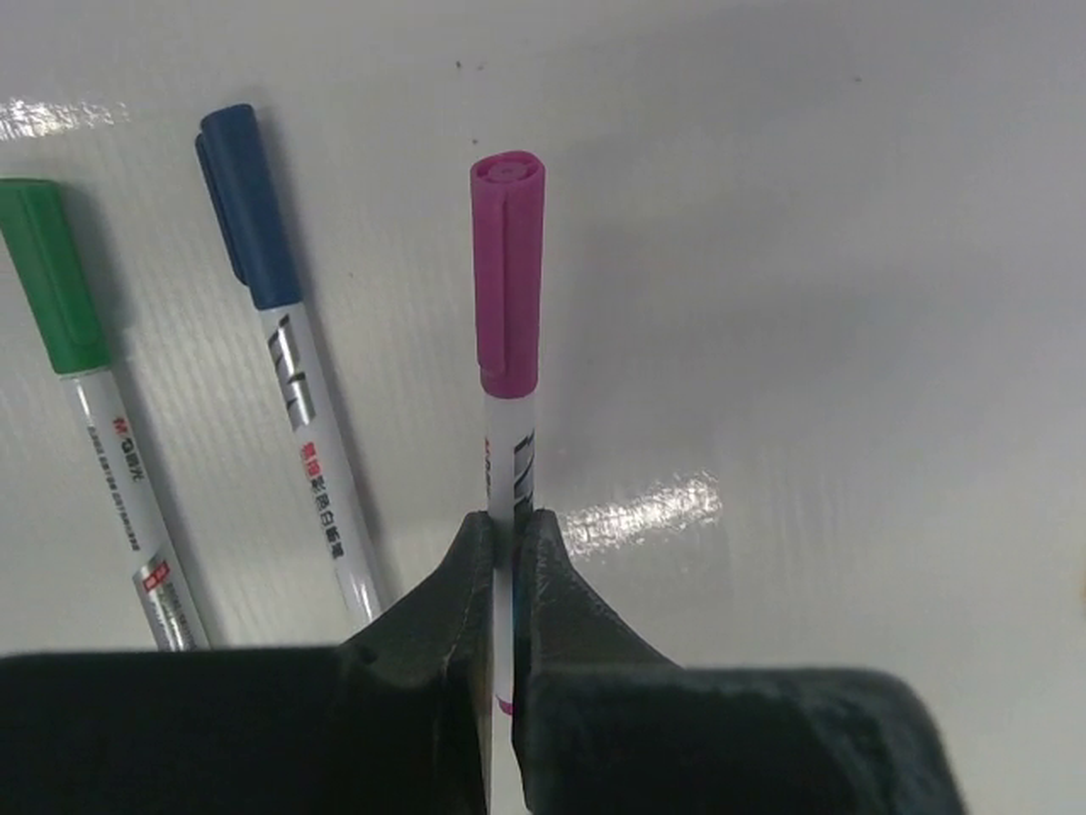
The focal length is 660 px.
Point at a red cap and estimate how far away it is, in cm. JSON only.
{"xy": [506, 182], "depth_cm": 10.2}
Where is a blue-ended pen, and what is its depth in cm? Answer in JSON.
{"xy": [228, 143], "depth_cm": 13.6}
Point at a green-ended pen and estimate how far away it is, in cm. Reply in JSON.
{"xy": [31, 213], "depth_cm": 13.3}
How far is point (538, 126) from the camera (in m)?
0.152
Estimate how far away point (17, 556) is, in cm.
15.8
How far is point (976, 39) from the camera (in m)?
0.162
